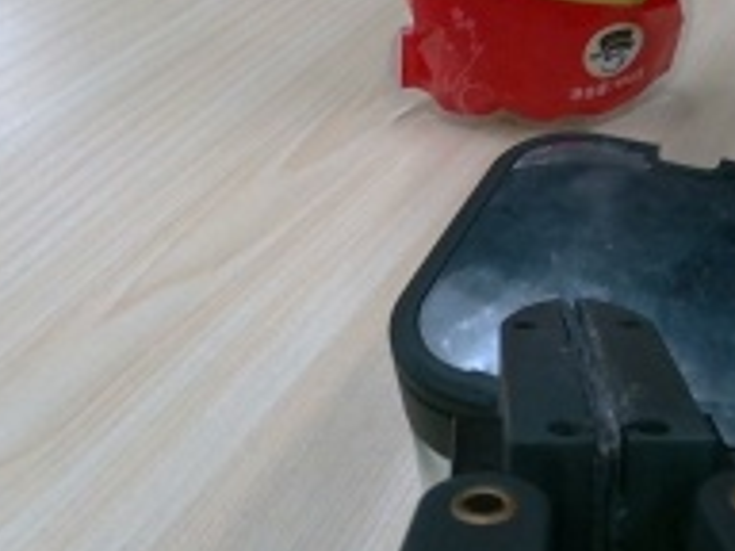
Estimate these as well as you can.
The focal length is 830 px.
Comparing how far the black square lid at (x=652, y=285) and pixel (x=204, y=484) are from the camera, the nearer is the black square lid at (x=652, y=285).
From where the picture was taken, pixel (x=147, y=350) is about 25.9 cm away.
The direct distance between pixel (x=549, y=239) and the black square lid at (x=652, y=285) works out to 2.3 cm.
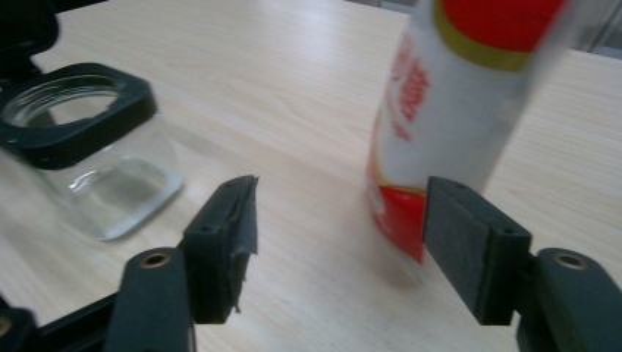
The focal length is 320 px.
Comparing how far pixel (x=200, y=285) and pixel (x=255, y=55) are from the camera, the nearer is pixel (x=200, y=285).
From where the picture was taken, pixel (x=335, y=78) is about 36.6 cm away.
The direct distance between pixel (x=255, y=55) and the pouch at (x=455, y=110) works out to 33.1 cm.
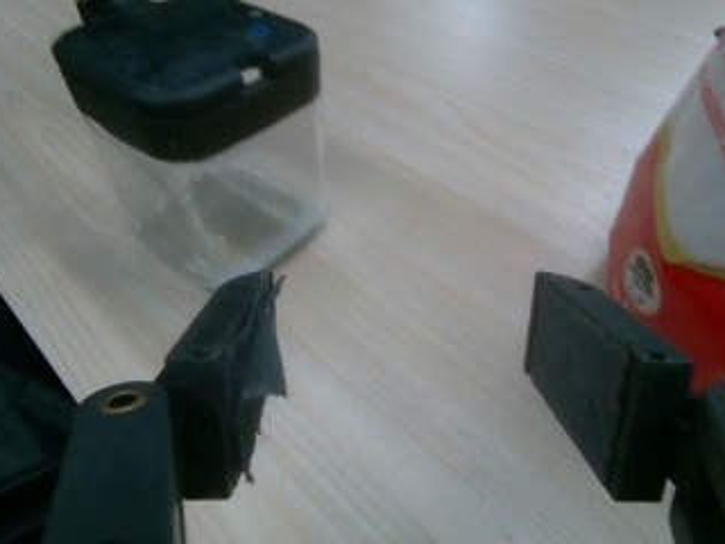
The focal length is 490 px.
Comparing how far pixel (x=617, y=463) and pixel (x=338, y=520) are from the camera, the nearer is pixel (x=617, y=463).
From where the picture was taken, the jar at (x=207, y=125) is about 15.3 cm away.
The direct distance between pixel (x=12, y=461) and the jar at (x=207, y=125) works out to 19.2 cm.
